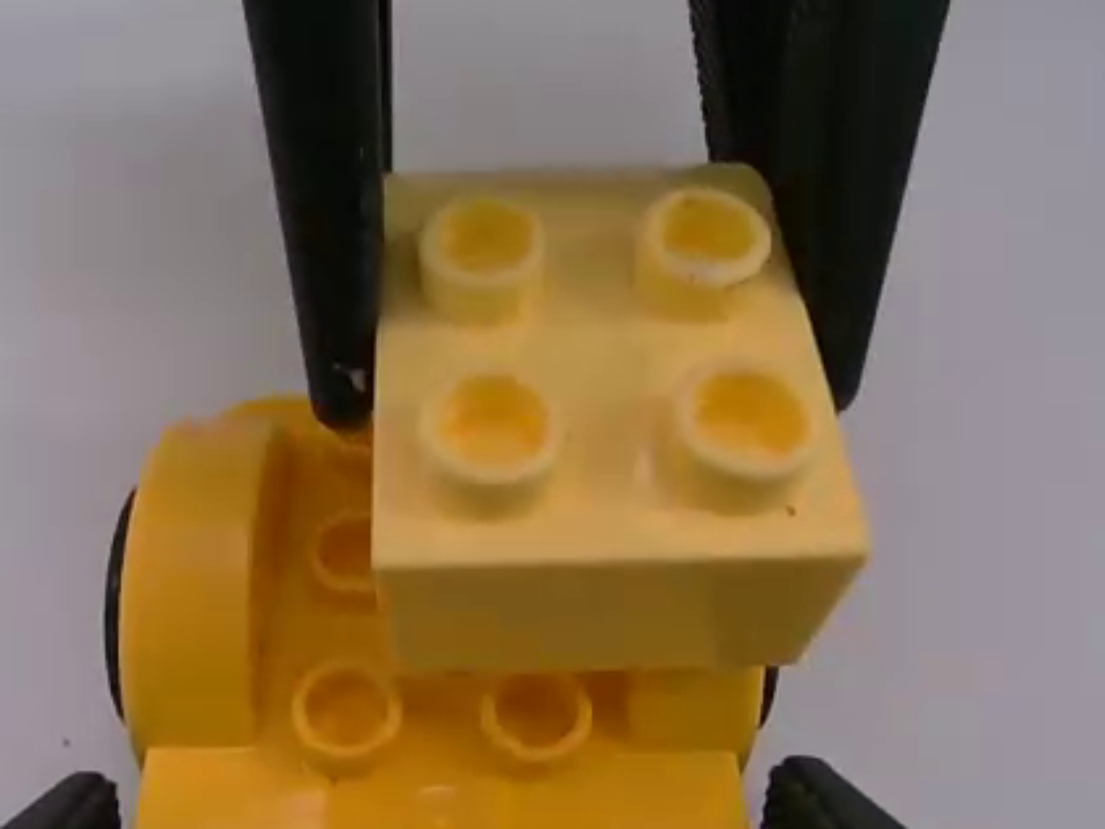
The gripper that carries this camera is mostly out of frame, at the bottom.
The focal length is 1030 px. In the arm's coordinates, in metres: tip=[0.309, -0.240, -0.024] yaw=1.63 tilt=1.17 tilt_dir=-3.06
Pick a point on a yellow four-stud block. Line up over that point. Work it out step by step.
Yellow four-stud block: at (619, 375)
Going straight down, the gripper lands at: (440, 825)
Gap right in the image ~ 0.016 m
Gap up in the image ~ 0.017 m
Image right, in the arm's axes = (cos(yaw), sin(yaw)) = (cos(1.63), sin(1.63)) = (-0.059, 0.998)
Image up, in the arm's axes = (-sin(yaw), cos(yaw)) = (-0.998, -0.059)
Move = gap right * image right + gap up * image up = 0.016 * (-0.059, 0.998) + 0.017 * (-0.998, -0.059) = (-0.018, 0.015) m
Goal = tip + move = (0.309, -0.240) + (-0.018, 0.015) = (0.291, -0.225) m
Length of the move = sqrt((-0.018)**2 + 0.015**2) = 0.023 m
Lined up to begin with (within 0.02 m)? 0.023 >= 0.02, so no
